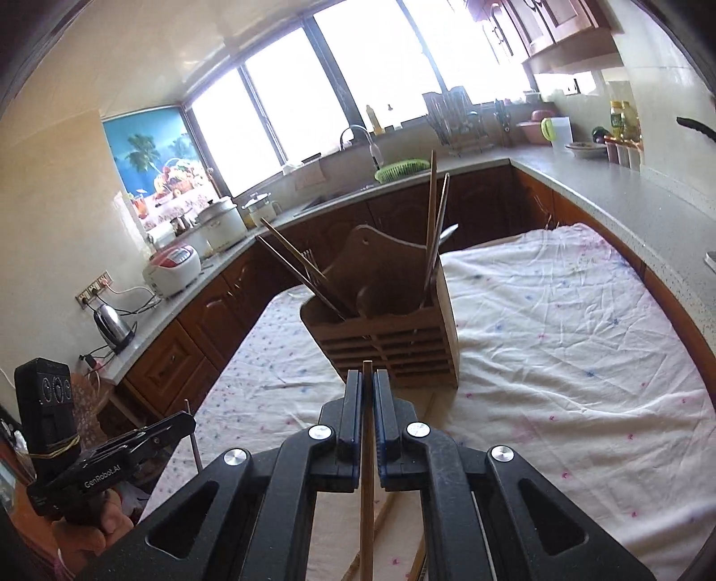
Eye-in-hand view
Query: Is the spot at (343, 313) more than 0.4 metres from where the picture was taken?
Result: No
Query: Depth-wise, which is further back, the green basket at (400, 170) or the spot at (445, 148)? Answer in a sentence.
Result: Of the green basket at (400, 170) and the spot at (445, 148), the one farther from the camera is the spot at (445, 148).
Query: Depth reading at the spot at (407, 420)? Report lengths in metres. Answer in a sentence.
Result: By my estimate, the spot at (407, 420) is 0.09 metres from the camera.
Query: At what distance from the camera does the spot at (140, 212) appear? Report lengths in metres. Answer in a sentence.
Result: The z-distance from the camera to the spot at (140, 212) is 1.27 metres.
Query: How far away from the viewer does the spot at (454, 341) sit? Report lengths in metres. Answer in a sentence.
Result: The scene depth at the spot at (454, 341) is 0.29 metres.
Query: Tell me the distance between the camera and the spot at (239, 108). Report lengths in metres. Answer in a sentence.
Result: From where the picture was taken, the spot at (239, 108) is about 1.67 metres away.
Query: Could you estimate how far the spot at (210, 161) is from the camera? Report lengths in metres. Answer in a sentence.
Result: The camera sees the spot at (210, 161) at a depth of 1.91 metres.
Query: For the log: distance between the green basket at (400, 170) and the spot at (343, 313)? Report lengths in metres. Answer in a sentence.
Result: Between the green basket at (400, 170) and the spot at (343, 313), the distance is 1.22 metres.
